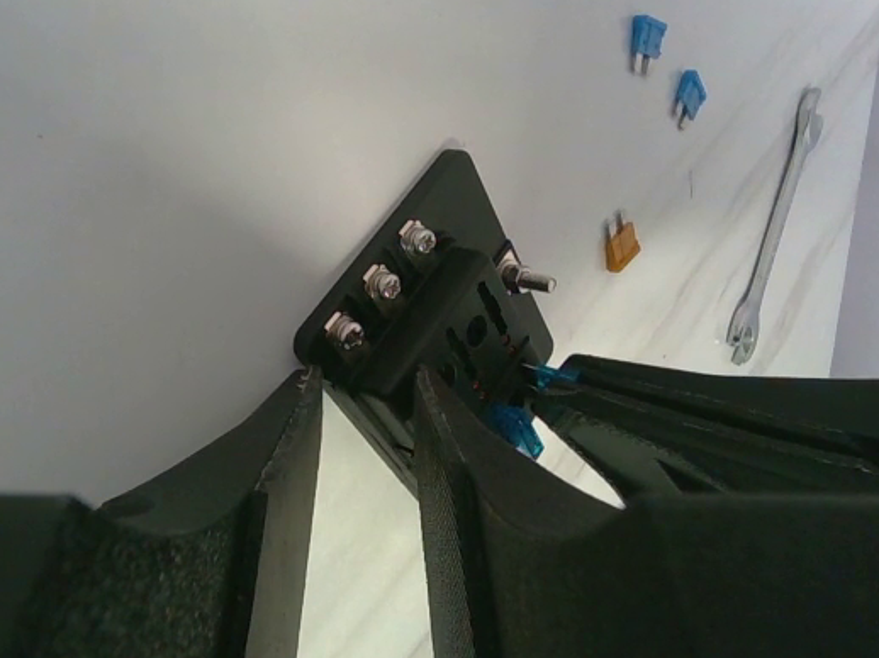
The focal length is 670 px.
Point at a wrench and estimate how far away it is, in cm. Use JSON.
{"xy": [774, 224], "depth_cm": 38.3}
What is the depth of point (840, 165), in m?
0.480
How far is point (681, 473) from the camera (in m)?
0.147
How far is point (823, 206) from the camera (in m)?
0.463
